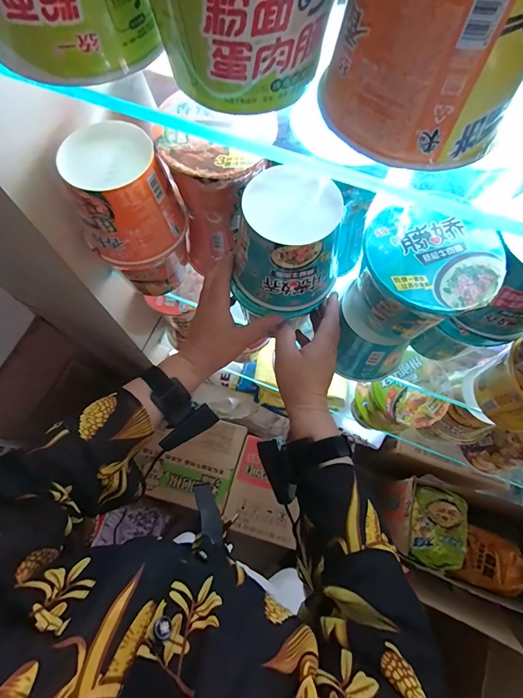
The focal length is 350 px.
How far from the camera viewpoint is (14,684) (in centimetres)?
17.9

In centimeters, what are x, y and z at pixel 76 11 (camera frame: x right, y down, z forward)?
(-12.2, -22.3, 23.0)

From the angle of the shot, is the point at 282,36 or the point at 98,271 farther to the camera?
the point at 98,271

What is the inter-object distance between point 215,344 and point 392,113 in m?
0.28

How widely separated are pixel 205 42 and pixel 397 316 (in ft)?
0.90

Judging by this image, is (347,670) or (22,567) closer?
(347,670)

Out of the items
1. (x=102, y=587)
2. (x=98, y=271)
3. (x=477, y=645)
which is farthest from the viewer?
(x=477, y=645)

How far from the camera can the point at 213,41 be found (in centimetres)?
20.7

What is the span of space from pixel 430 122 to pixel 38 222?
451mm

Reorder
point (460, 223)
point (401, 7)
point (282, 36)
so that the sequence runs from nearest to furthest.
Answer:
point (401, 7), point (282, 36), point (460, 223)

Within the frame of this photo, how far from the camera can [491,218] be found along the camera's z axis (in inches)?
14.23

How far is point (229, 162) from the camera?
372 mm

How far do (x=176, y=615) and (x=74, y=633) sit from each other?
2.42 inches

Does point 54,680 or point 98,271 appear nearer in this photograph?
point 54,680

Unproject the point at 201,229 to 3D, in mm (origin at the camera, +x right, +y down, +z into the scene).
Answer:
(-95, -190, 558)

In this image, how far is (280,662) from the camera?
0.733 ft

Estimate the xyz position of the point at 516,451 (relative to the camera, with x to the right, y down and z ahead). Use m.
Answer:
(0.472, 0.190, 0.648)

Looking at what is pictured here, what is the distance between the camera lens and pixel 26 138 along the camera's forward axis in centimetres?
36.4

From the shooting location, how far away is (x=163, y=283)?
53.3 centimetres

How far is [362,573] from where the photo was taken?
28.0cm

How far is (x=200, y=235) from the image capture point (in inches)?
22.13

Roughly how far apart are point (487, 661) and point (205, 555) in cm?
80.7

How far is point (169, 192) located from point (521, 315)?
1.407ft
